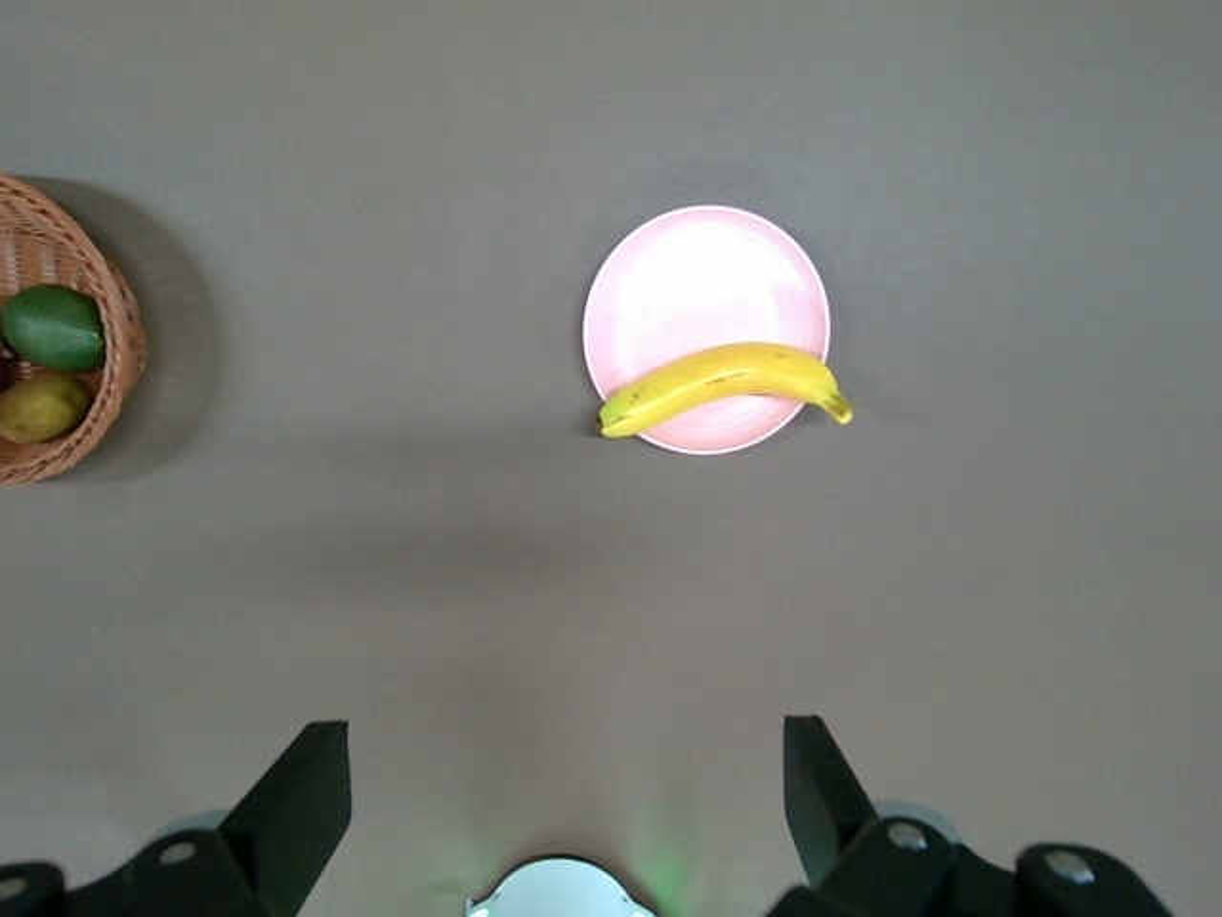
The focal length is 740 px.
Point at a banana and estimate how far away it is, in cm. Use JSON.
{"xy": [753, 367], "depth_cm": 57.3}
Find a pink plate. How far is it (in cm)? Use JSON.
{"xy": [701, 277], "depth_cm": 60.2}
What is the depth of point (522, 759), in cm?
69.5
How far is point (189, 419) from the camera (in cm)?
63.7
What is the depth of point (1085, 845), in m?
0.704
